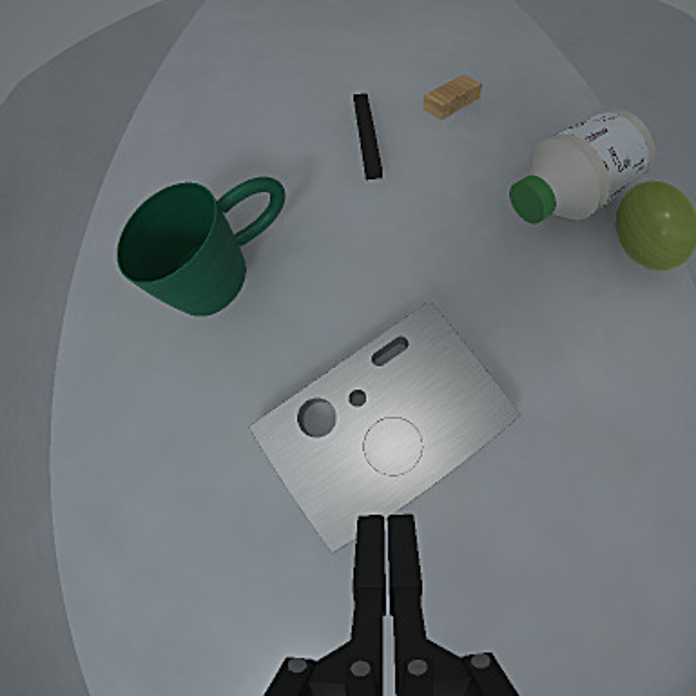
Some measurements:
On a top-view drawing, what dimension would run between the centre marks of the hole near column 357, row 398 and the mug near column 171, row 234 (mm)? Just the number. 141
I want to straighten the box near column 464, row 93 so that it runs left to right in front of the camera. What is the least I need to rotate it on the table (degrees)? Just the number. 43
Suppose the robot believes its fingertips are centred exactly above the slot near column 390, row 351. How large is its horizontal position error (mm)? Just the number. 87
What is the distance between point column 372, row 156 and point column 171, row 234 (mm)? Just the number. 158
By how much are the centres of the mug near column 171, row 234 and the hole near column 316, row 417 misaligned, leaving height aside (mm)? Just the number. 132
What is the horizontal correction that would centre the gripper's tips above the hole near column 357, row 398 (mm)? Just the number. 63
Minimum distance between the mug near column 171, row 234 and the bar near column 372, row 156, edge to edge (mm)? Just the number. 65
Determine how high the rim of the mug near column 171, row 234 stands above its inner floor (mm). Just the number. 60
